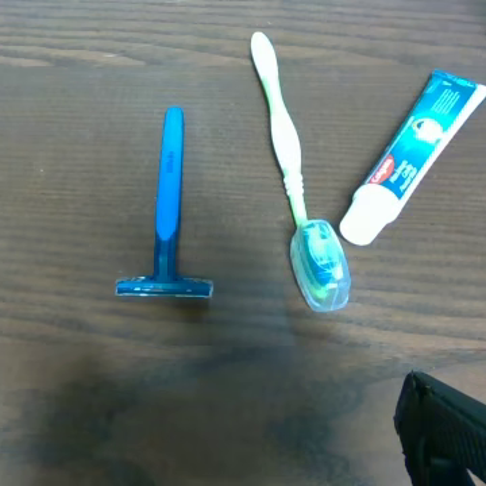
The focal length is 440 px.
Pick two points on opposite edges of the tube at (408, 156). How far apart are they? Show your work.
Real span ≈ 2.2 cm
Opposite edges: (390, 143), (427, 171)
Span in pixels = √((427 − 390)² + (171 − 143)²) = 46 px
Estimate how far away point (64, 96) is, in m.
0.265
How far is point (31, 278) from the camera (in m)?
0.205
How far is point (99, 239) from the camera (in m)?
0.214
